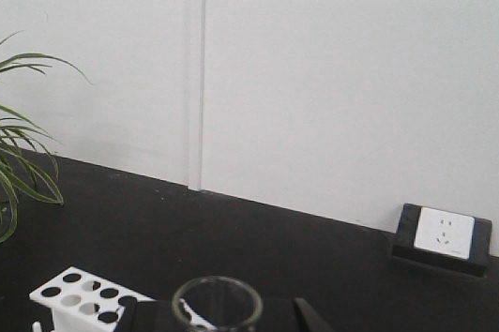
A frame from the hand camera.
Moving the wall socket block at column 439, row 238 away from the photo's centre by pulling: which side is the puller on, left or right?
right
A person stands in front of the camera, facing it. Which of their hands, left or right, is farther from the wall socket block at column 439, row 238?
right
